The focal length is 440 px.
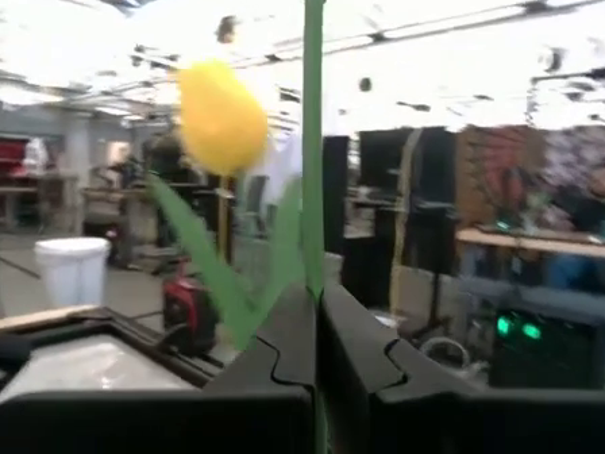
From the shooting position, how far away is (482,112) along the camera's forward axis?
3834mm

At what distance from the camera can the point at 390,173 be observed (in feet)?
10.803

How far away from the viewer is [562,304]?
270.1 centimetres

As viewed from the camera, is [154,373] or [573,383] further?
[573,383]

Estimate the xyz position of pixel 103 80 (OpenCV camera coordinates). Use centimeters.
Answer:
(-224.2, -164.7, 474.6)

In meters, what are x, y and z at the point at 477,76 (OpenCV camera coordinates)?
(1.528, -1.323, 3.926)

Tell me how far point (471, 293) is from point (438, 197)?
0.710m

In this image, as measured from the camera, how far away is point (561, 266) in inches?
111.54

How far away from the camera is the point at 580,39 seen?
3450 mm

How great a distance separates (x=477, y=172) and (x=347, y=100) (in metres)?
1.706

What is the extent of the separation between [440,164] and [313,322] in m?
3.294

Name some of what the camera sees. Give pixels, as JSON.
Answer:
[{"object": "yellow tulip", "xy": [223, 114]}]

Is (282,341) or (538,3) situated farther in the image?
(538,3)

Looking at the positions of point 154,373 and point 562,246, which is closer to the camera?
point 154,373

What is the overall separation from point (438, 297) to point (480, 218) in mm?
675

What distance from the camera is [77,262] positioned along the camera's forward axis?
9.553 ft

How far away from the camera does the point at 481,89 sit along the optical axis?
387.7 cm

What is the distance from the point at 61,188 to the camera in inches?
188.47
